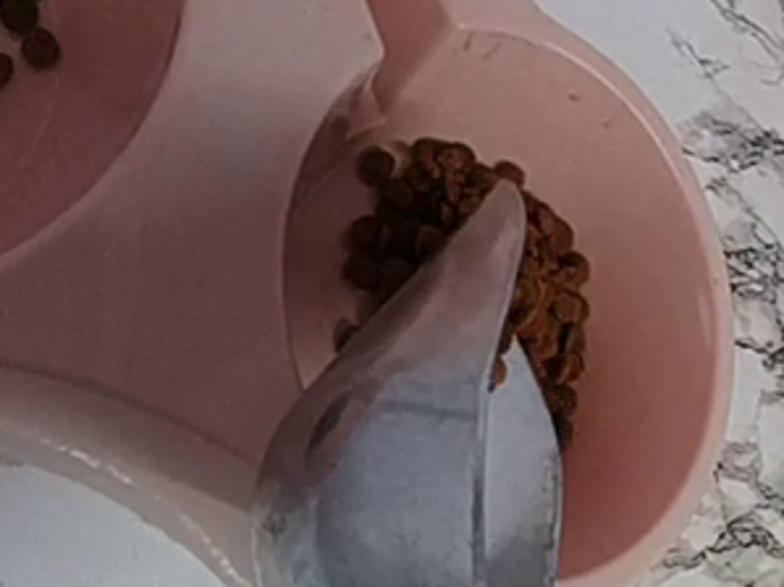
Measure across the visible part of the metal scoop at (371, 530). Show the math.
Real size ≈ 3.7 cm
Edges: (261, 524), (557, 541)
Apparent size = √((557 - 261)² + (541 - 524)²) = 296 px
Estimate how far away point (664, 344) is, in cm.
23.4
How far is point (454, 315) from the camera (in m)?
0.114
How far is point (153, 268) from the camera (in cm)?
13.7
